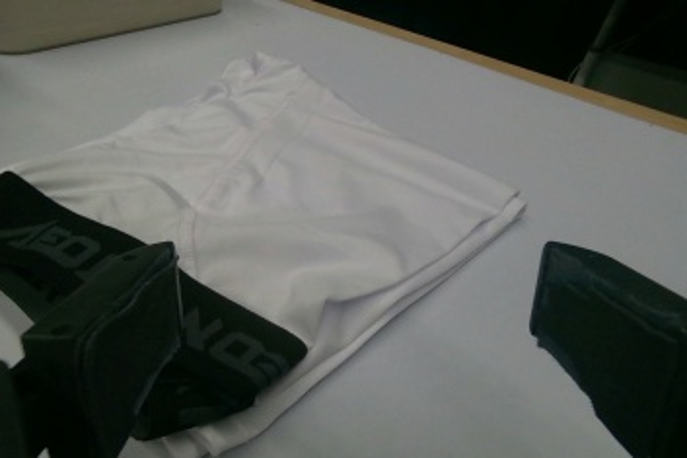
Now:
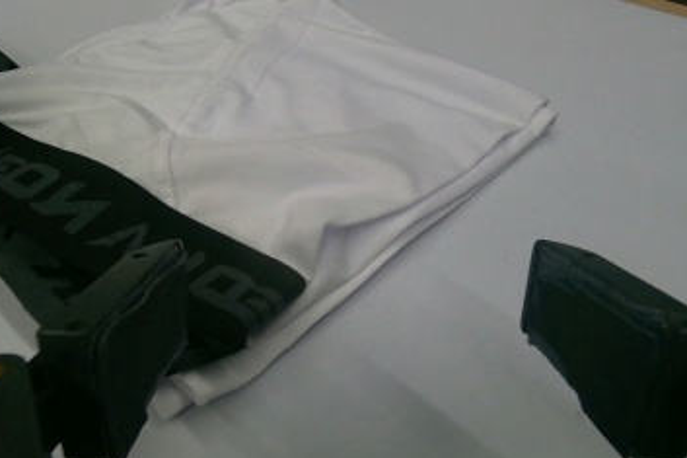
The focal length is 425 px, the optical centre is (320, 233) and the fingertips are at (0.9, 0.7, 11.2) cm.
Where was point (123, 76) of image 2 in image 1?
[153, 158]
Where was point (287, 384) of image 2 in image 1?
[289, 440]
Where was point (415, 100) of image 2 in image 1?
[404, 187]
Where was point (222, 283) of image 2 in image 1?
[237, 348]
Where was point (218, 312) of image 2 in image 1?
[234, 373]
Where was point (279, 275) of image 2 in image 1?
[284, 342]
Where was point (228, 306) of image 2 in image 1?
[243, 369]
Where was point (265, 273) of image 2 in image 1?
[272, 340]
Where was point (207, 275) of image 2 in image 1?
[224, 341]
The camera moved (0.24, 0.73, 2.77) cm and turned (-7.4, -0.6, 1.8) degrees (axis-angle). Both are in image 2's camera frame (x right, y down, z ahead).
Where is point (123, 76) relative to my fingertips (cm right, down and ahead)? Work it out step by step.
In image 1: (153, 158)
Lens distortion: small
Without the rotation = (153, 158) rotated by (7.4, 0.6, -1.8) degrees = (150, 106)
Disparity in y = 106 − 76 = 30 px
Pixels from centre = 106 − 233 = -127 px
Depth = (focal length × move down − pixels from centre × move ahead) ÷ disparity = (425 × 0.73 − (-127) × 2.77) ÷ 30 = (310.25 − (-351.79)) ÷ 30 = 662.04 ÷ 30 = 22.1 cm
Right of the camera = (x − centre x) × depth ÷ focal length = (123 − 320) × 22.1 ÷ 425 = -10.2 cm
Down from the camera = (y − centre y) × depth ÷ focal length = (76 − 233) × 22.1 ÷ 425 = -8.2 cm
Offset = (right, down, depth) − fingertips = (-10.2, -8.2, 22.1) − (0.9, 0.7, 11.2) = (-11.1, -8.9, 10.9) cm
Would closing now pinch that exact spot? no
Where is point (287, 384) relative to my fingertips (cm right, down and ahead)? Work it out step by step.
In image 1: (289, 440)
Lens distortion: small
Without the rotation = (289, 440) rotated by (7.4, 0.6, -1.8) degrees = (300, 376)
Disparity in x = 300 − 287 = 13 px
Pixels from centre = 300 − 320 = -20 px
Depth = (focal length × move right − pixels from centre × move ahead) ÷ disparity = (425 × 0.24 − (-20) × 2.77) ÷ 13 = (102 − (-55.4)) ÷ 13 = 157.4 ÷ 13 = 12.1 cm
Right of the camera = (x − centre x) × depth ÷ focal length = (287 − 320) × 12.1 ÷ 425 = -0.9 cm
Down from the camera = (y − centre y) × depth ÷ focal length = (384 − 233) × 12.1 ÷ 425 = 4.3 cm
Offset = (right, down, depth) − fingertips = (-0.9, 4.3, 12.1) − (0.9, 0.7, 11.2) = (-1.8, 3.6, 0.9) cm
Would closing now pinch that exact spot? no
